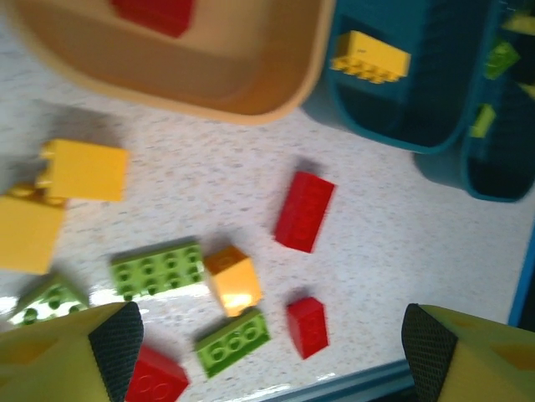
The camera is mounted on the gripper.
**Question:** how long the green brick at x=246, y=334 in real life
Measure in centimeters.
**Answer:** 6.2 centimeters

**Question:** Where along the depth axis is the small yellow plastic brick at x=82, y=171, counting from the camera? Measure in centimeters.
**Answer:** 18.0 centimeters

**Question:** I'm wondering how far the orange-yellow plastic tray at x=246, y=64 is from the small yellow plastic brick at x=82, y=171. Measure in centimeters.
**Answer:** 13.6 centimeters

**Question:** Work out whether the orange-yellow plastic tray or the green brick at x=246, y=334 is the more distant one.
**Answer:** the green brick

